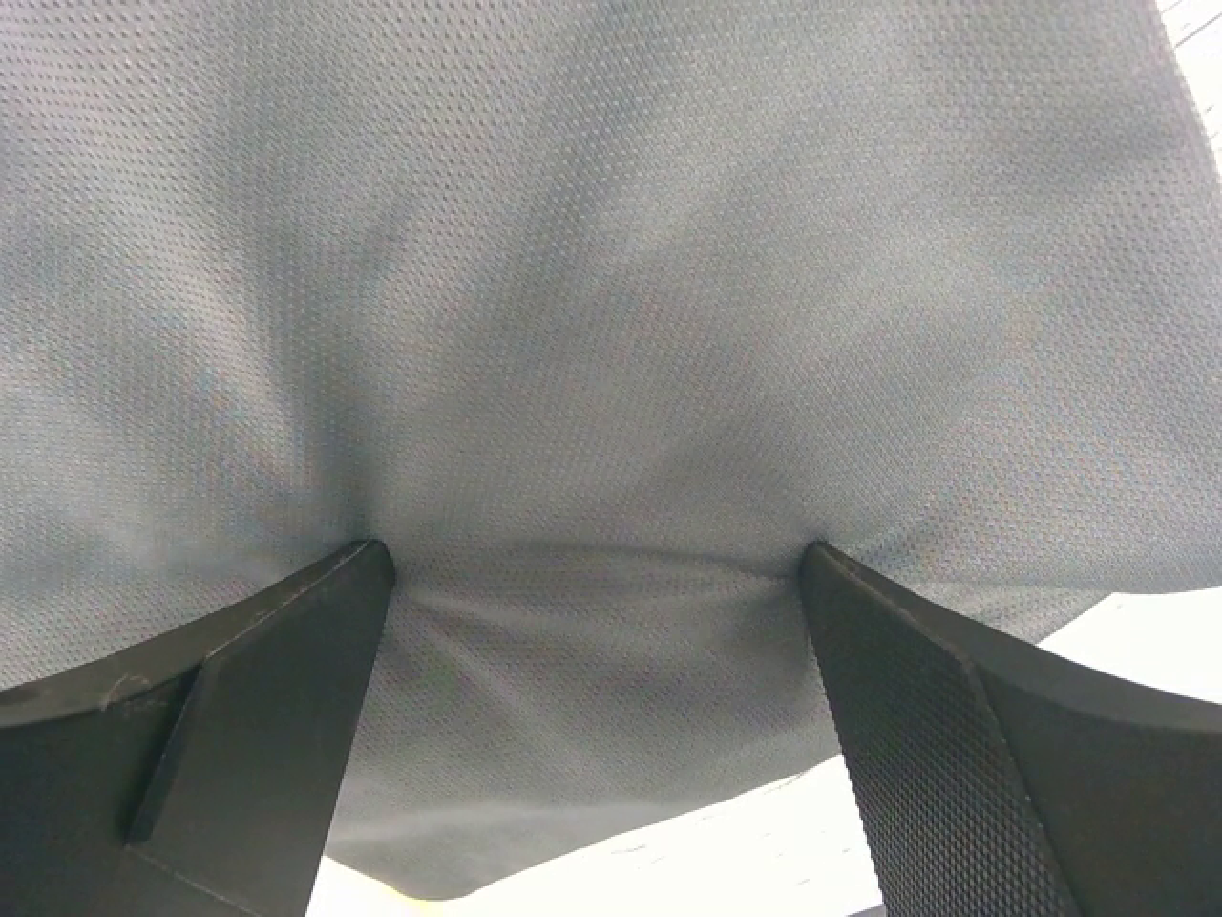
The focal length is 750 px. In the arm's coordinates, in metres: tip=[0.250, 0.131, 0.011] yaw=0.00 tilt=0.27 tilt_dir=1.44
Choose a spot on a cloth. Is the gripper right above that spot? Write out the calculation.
Cloth: at (592, 304)
Where the gripper would land: (589, 555)
Gap right in the image ≈ 0.001 m
Gap up in the image ≈ 0.054 m
Image right, in the arm's axes = (cos(yaw), sin(yaw)) = (cos(0.00), sin(0.00)) = (1.000, 0.000)
Image up, in the arm's axes = (-sin(yaw), cos(yaw)) = (0.000, 1.000)
Move = gap right × image right + gap up × image up = 0.001 × (1.000, 0.000) + 0.054 × (0.000, 1.000) = (0.001, 0.054) m
New position = tip + move = (0.250, 0.131) + (0.001, 0.054) = (0.251, 0.185) m
Length of the move = √(0.001² + 0.054²) = 0.054 m
Lined up (within 0.02 m)? 0.054 ≥ 0.02, so no
